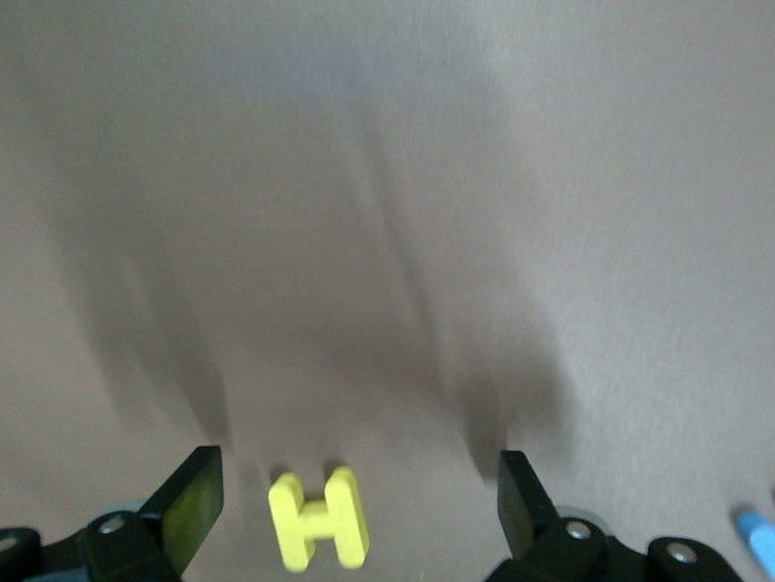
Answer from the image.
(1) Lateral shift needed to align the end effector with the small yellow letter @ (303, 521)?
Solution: 1.9 centimeters left, approximately.
